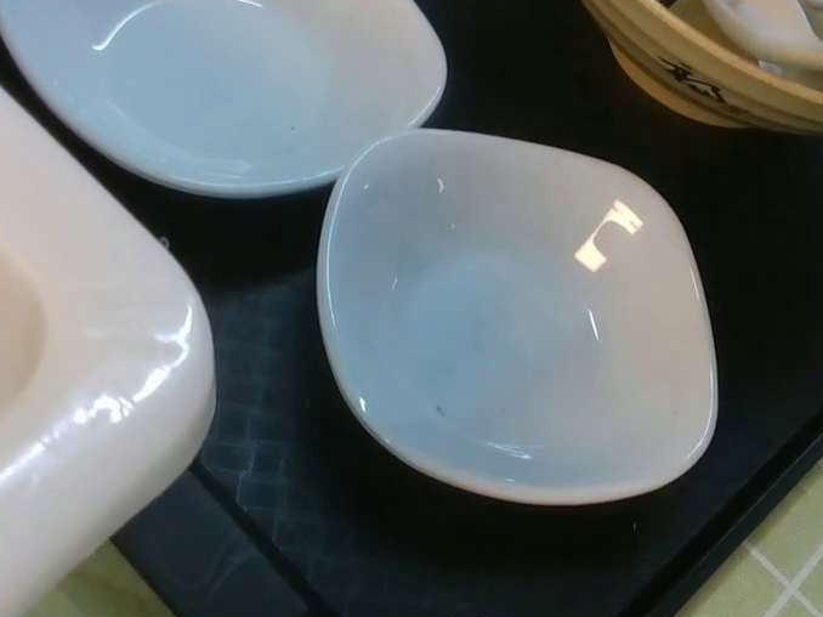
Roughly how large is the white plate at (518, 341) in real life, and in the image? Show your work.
Real size ≈ 12.4 cm
Edges: (318, 298), (712, 342)
Size in pixels = √((712 - 318)² + (342 - 298)²) = 396 px
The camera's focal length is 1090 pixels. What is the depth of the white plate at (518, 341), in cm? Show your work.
Depth = focal length · real size / size in pixels = 1090 · 12.4 / 396 = 34.1 cm
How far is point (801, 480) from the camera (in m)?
0.376
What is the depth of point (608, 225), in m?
0.365
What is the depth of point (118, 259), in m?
0.169
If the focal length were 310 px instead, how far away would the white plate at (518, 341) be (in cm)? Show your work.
Depth = focal length · real size / size in pixels = 310 · 12.4 / 396 = 9.7 cm
